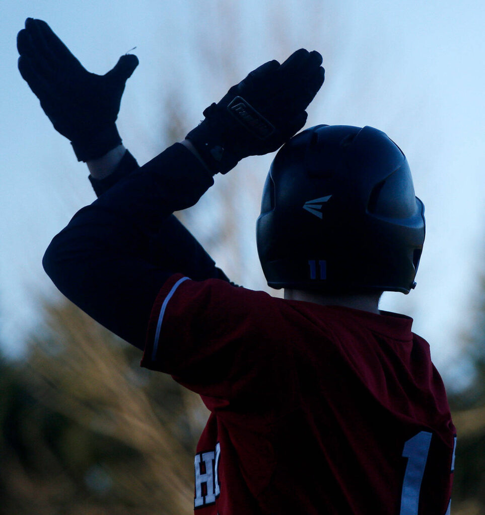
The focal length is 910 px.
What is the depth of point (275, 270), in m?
1.260
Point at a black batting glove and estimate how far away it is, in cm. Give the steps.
Position in the image: (72, 90)
Endpoints: (25, 21), (116, 146)
Size in pixels = sqrt((116 - 25)**2 + (146 - 21)**2) = 155 px
True size ~ 20.9 cm
Depth = focal length * true size / size in pixels = 910 * 20.9 / 155 = 122.7 cm
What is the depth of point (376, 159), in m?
1.261
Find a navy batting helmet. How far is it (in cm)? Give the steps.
Position in the image: (340, 213)
Endpoints: (321, 125), (357, 290)
Size in pixels = sqrt((357 - 321)**2 + (290 - 125)**2) = 169 px
True size ~ 23.1 cm
Depth = focal length * true size / size in pixels = 910 * 23.1 / 169 = 124.4 cm
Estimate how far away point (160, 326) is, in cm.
100.8
